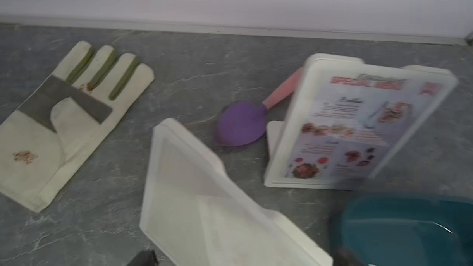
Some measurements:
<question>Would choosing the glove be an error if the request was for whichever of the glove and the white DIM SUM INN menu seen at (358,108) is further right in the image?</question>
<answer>yes</answer>
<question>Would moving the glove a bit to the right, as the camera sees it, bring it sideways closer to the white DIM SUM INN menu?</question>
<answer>yes</answer>
